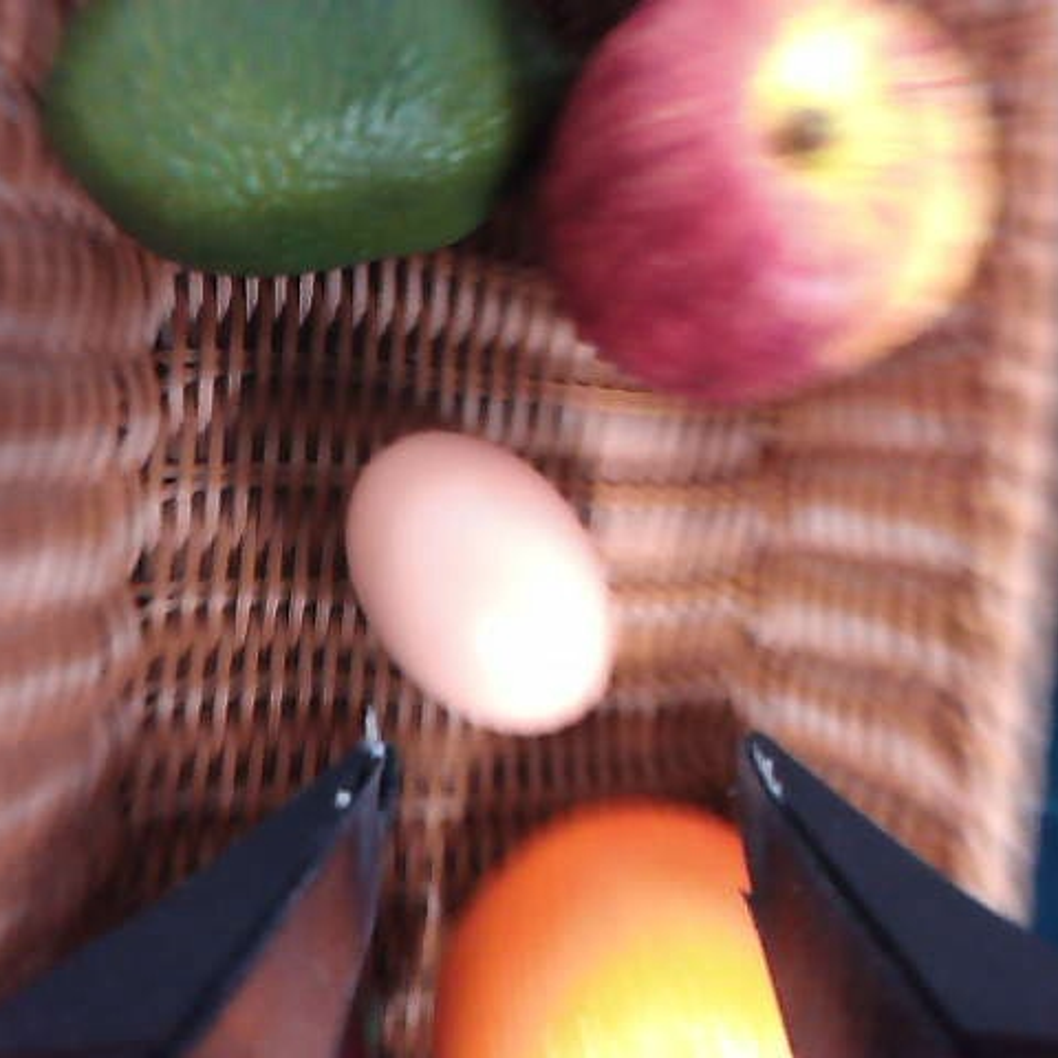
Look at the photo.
the egg at 481,585 longest dimension ... 2.4 inches.
the egg at 481,585 grip opening ... 1.7 inches.
the apple at 770,203 to the avocado at 261,137 dist ... 3.0 inches.
